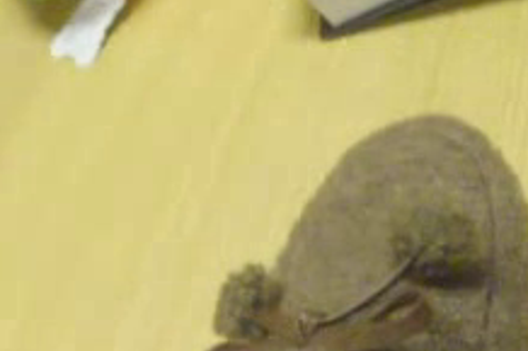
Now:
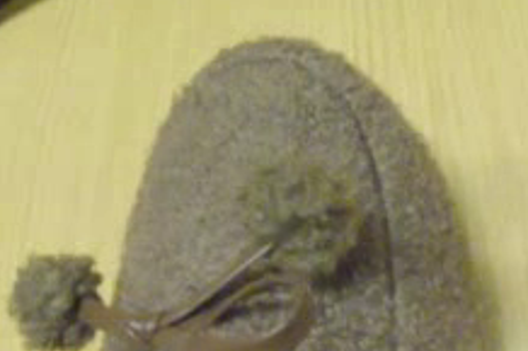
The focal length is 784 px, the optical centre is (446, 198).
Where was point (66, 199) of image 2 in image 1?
out of view
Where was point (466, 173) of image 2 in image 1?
out of view
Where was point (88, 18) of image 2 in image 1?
out of view
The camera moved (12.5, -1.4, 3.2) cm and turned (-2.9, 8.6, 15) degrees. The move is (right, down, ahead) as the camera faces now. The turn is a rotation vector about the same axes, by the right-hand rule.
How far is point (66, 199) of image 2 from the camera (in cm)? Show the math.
Match in image 1: out of view, so can't triangulate
Depth ≈ 23.6 cm
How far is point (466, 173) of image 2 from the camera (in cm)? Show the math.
Match in image 1: out of view, so can't triangulate
Depth ≈ 21.5 cm
